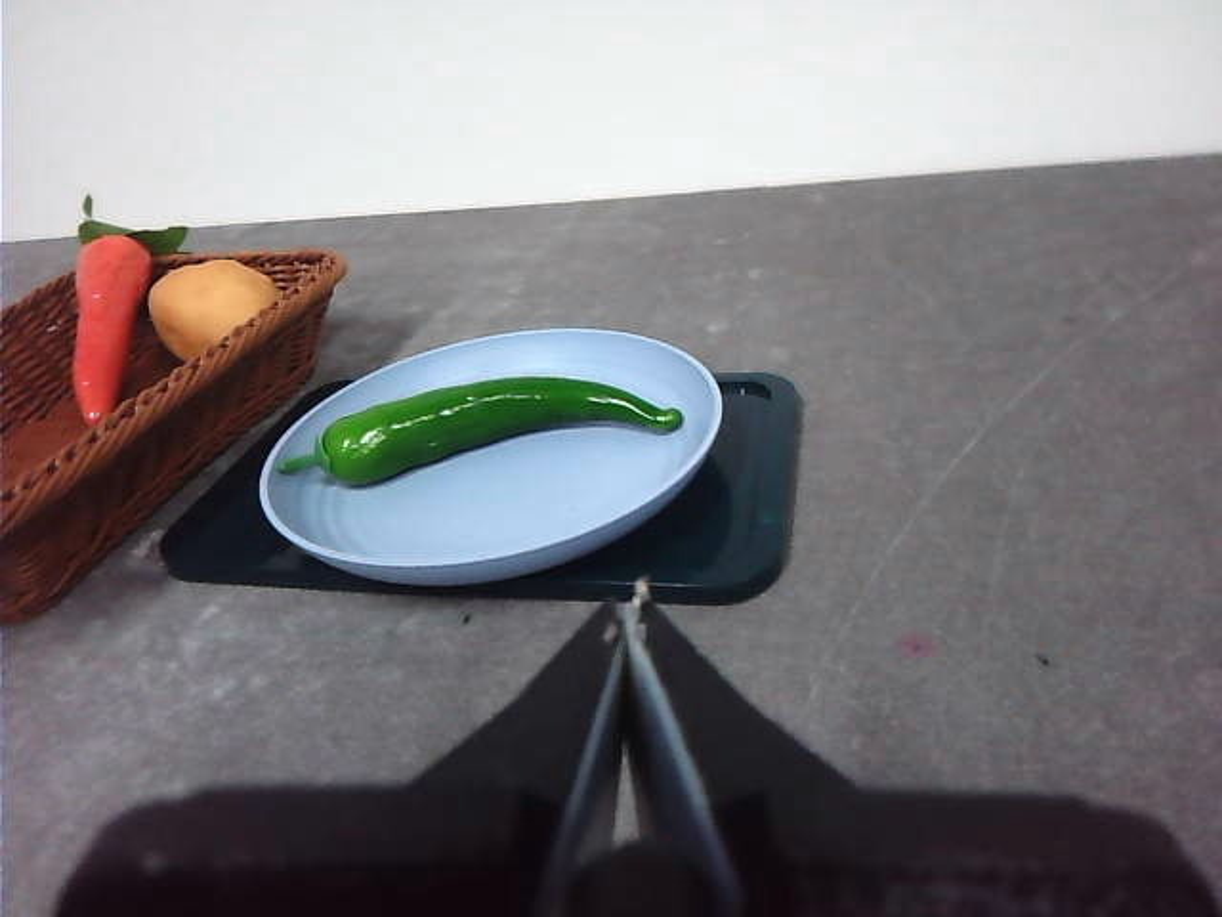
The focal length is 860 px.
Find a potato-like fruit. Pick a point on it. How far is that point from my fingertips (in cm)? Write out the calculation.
Where the fingertips would meet: pixel (633, 662), depth ≈ 12.3 cm
Potato-like fruit: pixel (201, 300), depth ≈ 47.2 cm
Ahead = object depth - fingertip depth = 47.2 - 12.3 = 34.9 cm
Right of the fingertips ≈ -23.3 cm
Down from the fingertips ≈ -11.4 cm
Straight-line distance = √(ahead² + right² + down²) = √(34.9² + (-23.3)² + (-11.4)²) = 43.5 cm
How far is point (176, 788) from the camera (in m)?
0.271
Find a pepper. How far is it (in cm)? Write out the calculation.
Position in the image: (405, 434)
Opposite edges: (313, 451), (635, 395)
Size in the image = √((635 - 313)² + (451 - 395)²) = 327 px
Actual size ≈ 14.5 cm
Depth = focal length · actual size / size in the image = 860 · 14.5 / 327 = 38.1 cm
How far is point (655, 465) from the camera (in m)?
0.373
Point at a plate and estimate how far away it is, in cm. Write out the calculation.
Position in the image: (524, 505)
Opposite edges: (264, 511), (720, 405)
Size in the image = √((720 - 264)² + (511 - 405)²) = 468 px
Actual size ≈ 18.8 cm
Depth = focal length · actual size / size in the image = 860 · 18.8 / 468 = 34.5 cm
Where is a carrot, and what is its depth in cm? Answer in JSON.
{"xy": [111, 266], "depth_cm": 48.7}
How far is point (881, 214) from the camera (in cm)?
61.3
